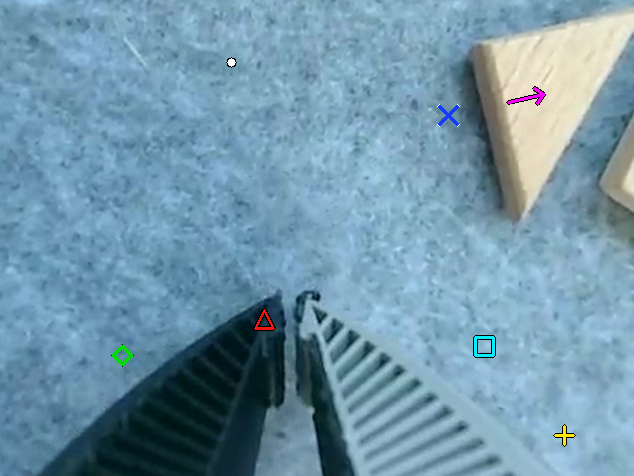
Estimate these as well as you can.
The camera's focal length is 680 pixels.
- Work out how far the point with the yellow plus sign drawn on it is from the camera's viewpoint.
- 13.9 cm
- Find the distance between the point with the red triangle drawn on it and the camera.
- 11.9 cm
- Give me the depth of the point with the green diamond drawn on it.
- 12.5 cm
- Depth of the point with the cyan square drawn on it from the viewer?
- 13.5 cm
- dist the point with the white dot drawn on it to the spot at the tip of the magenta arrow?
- 5.8 cm
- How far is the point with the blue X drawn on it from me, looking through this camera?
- 13.3 cm
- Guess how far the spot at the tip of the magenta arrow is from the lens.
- 12.6 cm
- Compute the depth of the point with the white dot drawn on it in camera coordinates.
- 12.6 cm
